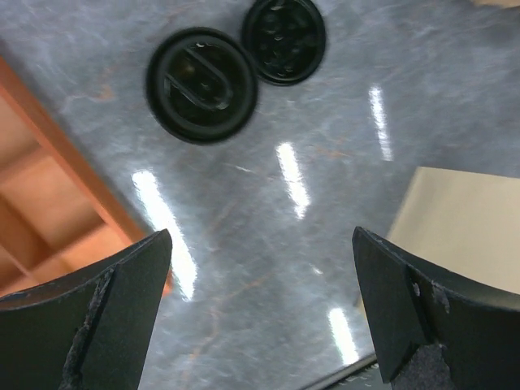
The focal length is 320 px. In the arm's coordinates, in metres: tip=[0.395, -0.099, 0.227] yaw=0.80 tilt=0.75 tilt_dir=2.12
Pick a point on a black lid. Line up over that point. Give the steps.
Black lid: pixel (201, 76)
Going straight down, the gripper lands at: (220, 183)
Gap right in the picture ~ -0.022 m
Gap up in the picture ~ 0.093 m
Picture right, in the arm's axes = (cos(yaw), sin(yaw)) = (cos(0.80), sin(0.80)) = (0.697, 0.717)
Picture up, in the arm's axes = (-sin(yaw), cos(yaw)) = (-0.717, 0.697)
Move = gap right * picture right + gap up * picture up = -0.022 * (0.697, 0.717) + 0.093 * (-0.717, 0.697) = (-0.082, 0.049) m
New position = tip + move = (0.395, -0.099) + (-0.082, 0.049) = (0.313, -0.050) m
Length of the move = sqrt((-0.082)**2 + 0.049**2) = 0.096 m
Lined up before moving (within 0.02 m)? 0.096 >= 0.02, so no
